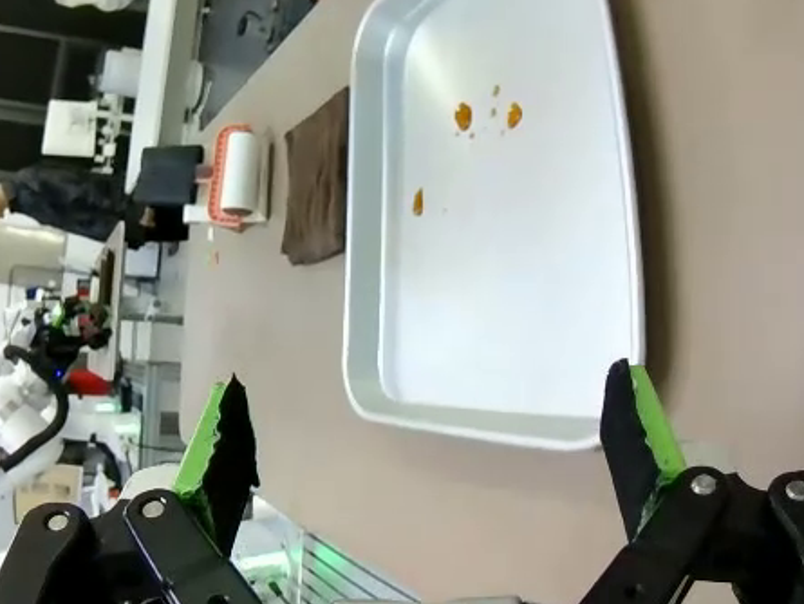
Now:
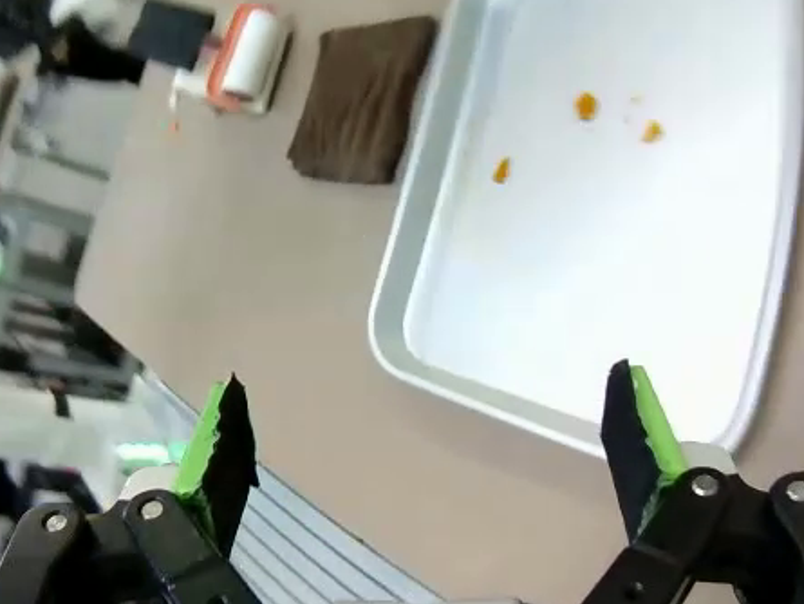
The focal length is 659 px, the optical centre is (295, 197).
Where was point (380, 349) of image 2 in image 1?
[355, 399]
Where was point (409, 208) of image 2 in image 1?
[354, 259]
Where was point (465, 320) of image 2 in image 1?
[420, 352]
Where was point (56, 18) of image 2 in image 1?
[130, 190]
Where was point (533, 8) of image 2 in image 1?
[415, 44]
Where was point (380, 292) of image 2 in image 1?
[345, 346]
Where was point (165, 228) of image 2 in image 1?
[222, 348]
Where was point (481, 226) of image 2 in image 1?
[415, 260]
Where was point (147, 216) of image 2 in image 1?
[209, 342]
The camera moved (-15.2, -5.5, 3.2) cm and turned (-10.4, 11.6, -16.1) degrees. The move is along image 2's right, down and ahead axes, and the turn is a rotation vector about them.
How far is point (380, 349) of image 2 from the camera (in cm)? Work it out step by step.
Same point in image 1: (355, 399)
Lens distortion: small
Without the rotation = (355, 399) rotated by (10.4, -11.6, 16.1) degrees = (182, 266)
Shift in x = 182 - 380 = -198 px
Pixels from centre = 182 - 295 = -113 px
Depth = (focal length · move right - pixels from centre · move ahead) / shift = (659 · (-15.2) - (-113) · 3.2) / (-198) = (-10016.8 - (-361.6)) / (-198) = -9655.2 / (-198) = 48.8 cm
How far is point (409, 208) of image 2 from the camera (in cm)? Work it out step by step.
Same point in image 1: (354, 259)
Lens distortion: small
Without the rotation = (354, 259) rotated by (10.4, -11.6, 16.1) degrees = (219, 135)
Shift in x = 219 - 409 = -190 px
Pixels from centre = 219 - 295 = -76 px
Depth = (focal length · move right - pixels from centre · move ahead) / shift = (659 · (-15.2) - (-76) · 3.2) / (-190) = (-10016.8 - (-243.2)) / (-190) = -9773.6 / (-190) = 51.4 cm
